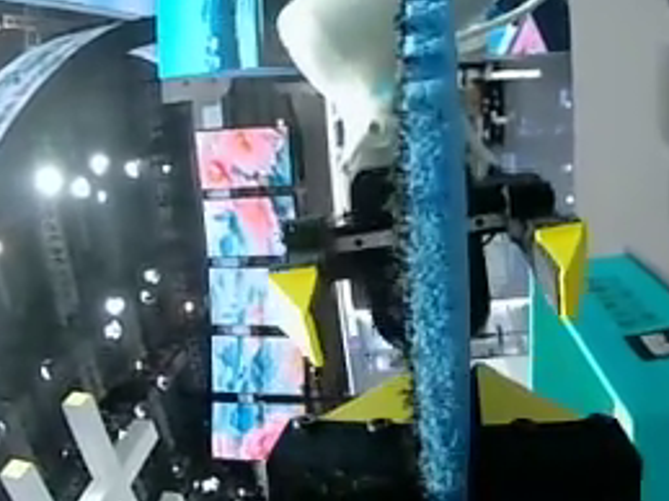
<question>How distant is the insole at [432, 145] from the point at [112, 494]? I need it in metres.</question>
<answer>About 6.35 m.</answer>
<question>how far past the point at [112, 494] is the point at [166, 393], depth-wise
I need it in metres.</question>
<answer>About 1.63 m.</answer>
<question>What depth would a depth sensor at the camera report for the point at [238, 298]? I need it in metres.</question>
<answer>About 7.10 m.</answer>
